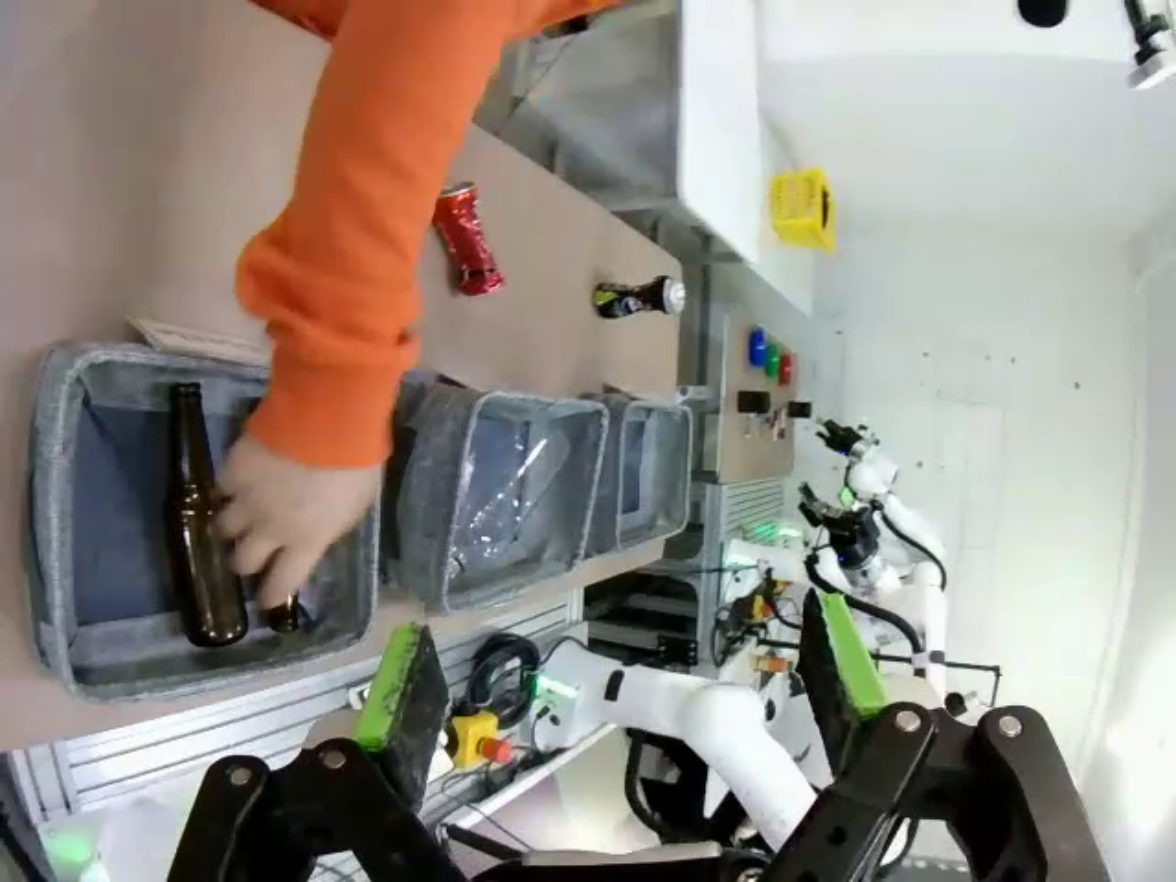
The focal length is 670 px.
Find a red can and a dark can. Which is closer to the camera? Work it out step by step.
Red can: at (465, 237), depth ~ 67.5 cm
Dark can: at (636, 296), depth ~ 96.9 cm
Compare the depths: 67.5 < 96.9
Answer: red can
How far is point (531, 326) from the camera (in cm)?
86.0
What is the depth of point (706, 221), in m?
1.446
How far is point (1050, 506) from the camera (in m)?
2.999
